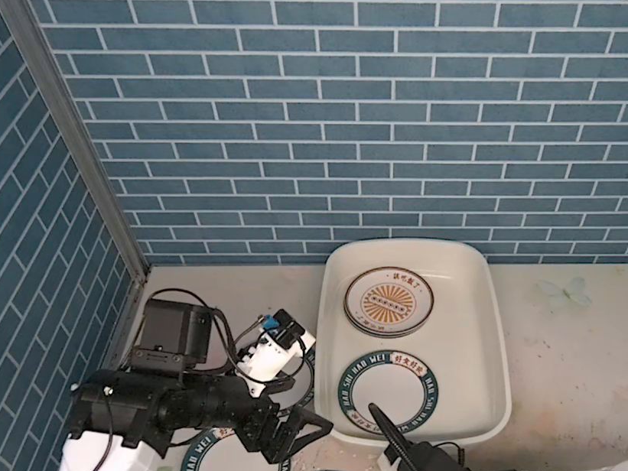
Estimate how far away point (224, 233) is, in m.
1.208
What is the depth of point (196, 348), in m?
0.566
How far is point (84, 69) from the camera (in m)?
0.930
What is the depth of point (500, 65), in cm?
92.3
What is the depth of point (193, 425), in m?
0.575
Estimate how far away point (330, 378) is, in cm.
101.9
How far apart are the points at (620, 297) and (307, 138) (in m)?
0.729
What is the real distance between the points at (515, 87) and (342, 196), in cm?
38.2
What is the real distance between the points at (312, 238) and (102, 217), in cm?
41.9
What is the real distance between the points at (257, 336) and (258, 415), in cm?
8.5
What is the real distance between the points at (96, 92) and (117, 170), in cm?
16.4
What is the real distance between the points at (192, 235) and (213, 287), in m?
0.120
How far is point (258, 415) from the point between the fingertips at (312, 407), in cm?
10.5
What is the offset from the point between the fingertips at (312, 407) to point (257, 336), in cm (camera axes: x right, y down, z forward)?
-4.5, -9.1, -10.0
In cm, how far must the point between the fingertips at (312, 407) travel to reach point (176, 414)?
21.7
